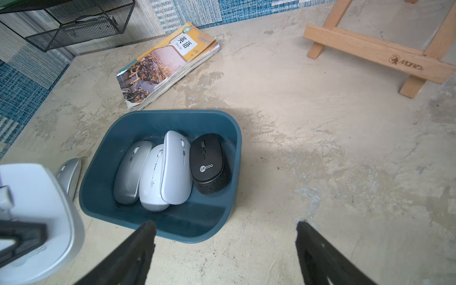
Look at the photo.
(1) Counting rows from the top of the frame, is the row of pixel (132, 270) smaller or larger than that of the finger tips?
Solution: larger
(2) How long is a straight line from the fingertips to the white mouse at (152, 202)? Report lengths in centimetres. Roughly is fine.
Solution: 20
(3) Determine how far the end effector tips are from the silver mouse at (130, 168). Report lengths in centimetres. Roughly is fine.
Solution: 26
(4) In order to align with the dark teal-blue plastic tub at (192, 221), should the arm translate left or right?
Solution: left
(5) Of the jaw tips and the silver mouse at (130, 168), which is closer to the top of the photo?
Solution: the silver mouse at (130, 168)
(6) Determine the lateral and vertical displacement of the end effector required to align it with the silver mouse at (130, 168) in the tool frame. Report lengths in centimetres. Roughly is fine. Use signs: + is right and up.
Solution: (-17, -8)
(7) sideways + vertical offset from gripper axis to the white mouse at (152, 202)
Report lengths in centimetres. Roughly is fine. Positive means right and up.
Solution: (-11, -10)
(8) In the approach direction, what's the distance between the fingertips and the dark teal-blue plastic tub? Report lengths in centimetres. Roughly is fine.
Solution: 11
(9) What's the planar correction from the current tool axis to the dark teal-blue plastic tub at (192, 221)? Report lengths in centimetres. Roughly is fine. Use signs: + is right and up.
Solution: (-5, -12)
